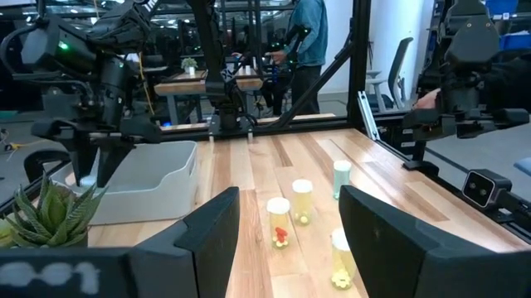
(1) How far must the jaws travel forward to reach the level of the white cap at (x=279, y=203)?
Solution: 19.6cm forward.
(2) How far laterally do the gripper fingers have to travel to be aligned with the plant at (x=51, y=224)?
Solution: From here, 23.7cm to the left.
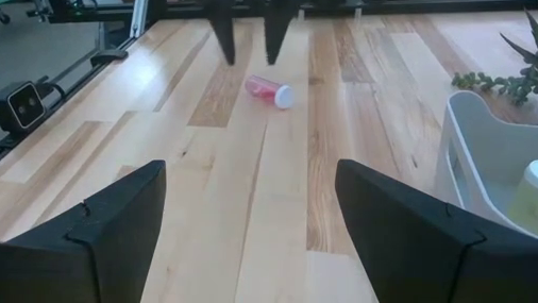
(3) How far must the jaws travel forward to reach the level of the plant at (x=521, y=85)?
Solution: 26.2cm forward.
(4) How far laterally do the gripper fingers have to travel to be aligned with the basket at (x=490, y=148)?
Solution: From here, 19.3cm to the right.
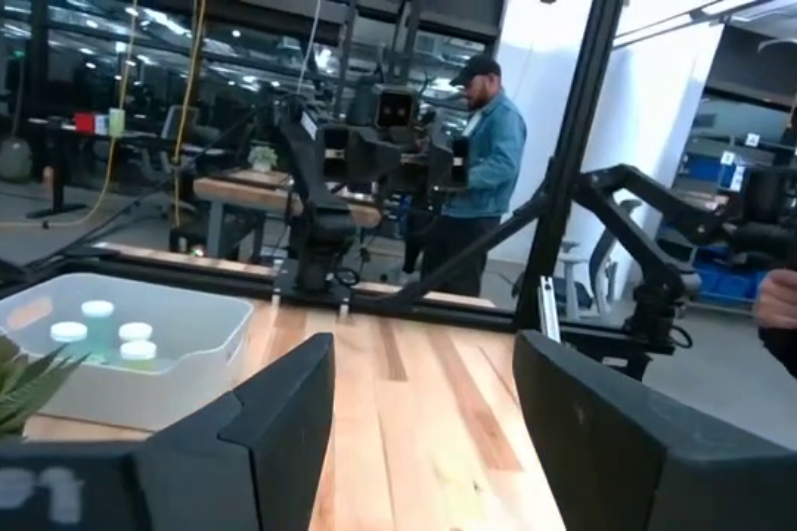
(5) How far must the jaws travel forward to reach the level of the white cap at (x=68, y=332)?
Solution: 26.3cm forward.
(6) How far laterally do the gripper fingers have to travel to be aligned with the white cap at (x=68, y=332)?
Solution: From here, 28.1cm to the left.
